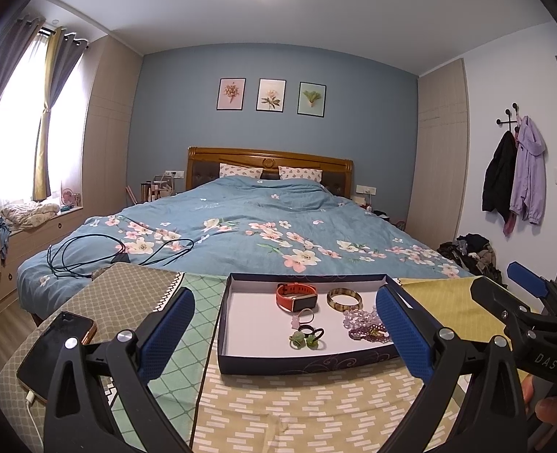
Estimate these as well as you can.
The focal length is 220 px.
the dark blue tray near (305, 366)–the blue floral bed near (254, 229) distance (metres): 0.64
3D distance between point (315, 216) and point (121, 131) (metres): 2.51
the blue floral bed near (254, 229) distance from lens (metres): 0.82
